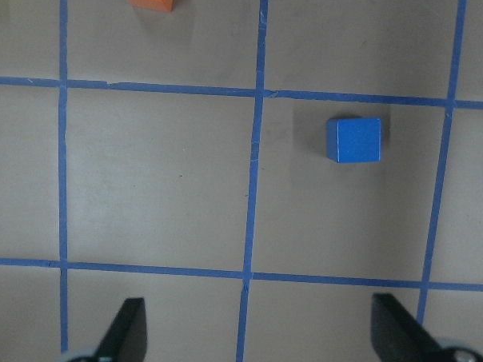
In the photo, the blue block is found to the right of the gripper.
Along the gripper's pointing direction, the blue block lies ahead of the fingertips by 10.4 in.
